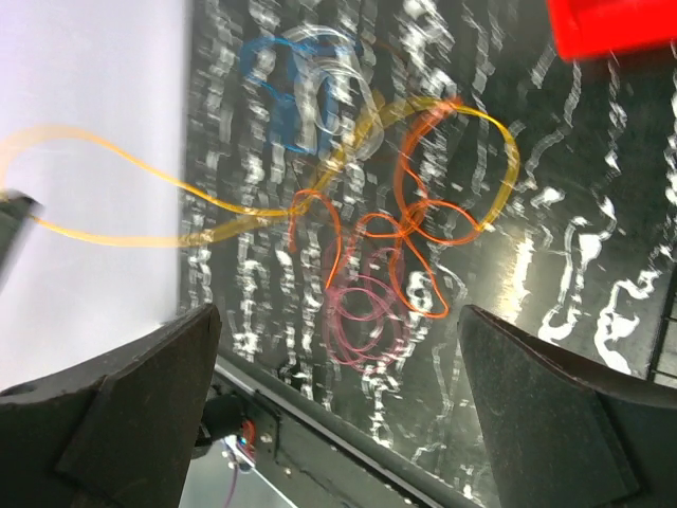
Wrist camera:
1. What's the depth to pixel (467, 269)? Measure in centimeters. A rough figure will do. Return JSON.
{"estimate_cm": 38}
2. Pick the farther one: pixel (362, 203) or pixel (563, 261). Return JSON.
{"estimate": "pixel (362, 203)"}
3. Depth to pixel (414, 59), please. Measure in centimeters. A rough figure will do. Return JSON.
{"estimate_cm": 40}
4. Check: pixel (189, 66) nearer than 100 cm to camera? Return JSON.
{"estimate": true}
5. Find the distance between pixel (563, 261) and pixel (414, 59). Measure in centimeters. A rough figure will do. Return JSON.
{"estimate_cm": 24}
